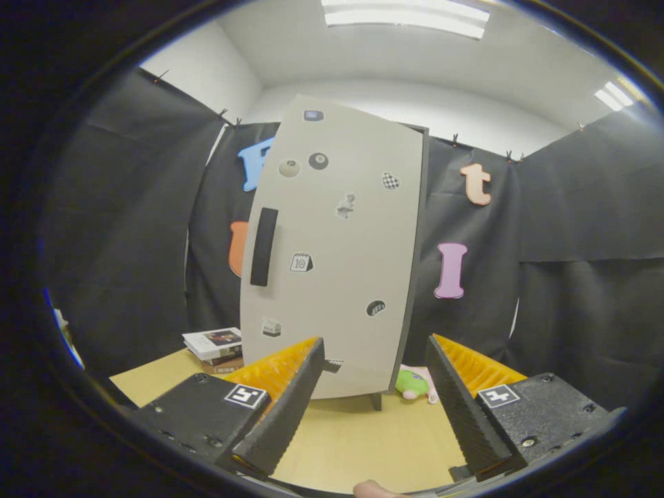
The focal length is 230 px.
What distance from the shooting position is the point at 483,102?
108.2 centimetres

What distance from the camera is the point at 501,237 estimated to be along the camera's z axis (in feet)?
3.024

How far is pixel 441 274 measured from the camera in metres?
0.962

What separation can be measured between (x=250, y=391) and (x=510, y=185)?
1413 mm

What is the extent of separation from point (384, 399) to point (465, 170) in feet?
4.120

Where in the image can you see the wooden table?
(364, 442)

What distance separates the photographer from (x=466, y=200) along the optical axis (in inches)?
38.35

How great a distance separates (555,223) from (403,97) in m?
1.378

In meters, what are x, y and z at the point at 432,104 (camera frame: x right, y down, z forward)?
(0.638, -1.186, 1.166)

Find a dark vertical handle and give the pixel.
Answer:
(263,247)

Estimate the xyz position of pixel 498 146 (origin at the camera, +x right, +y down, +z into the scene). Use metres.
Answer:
(1.017, -0.788, 1.016)

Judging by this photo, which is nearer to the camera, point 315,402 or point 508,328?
point 315,402

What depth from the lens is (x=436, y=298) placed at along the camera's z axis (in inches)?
37.70

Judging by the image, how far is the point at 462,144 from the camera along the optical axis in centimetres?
103.2

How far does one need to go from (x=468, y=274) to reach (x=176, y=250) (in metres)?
1.456

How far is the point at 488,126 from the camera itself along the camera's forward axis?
1050mm

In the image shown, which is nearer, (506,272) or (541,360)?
(541,360)

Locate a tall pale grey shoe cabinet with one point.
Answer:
(339, 256)

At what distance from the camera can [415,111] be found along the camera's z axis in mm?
1181
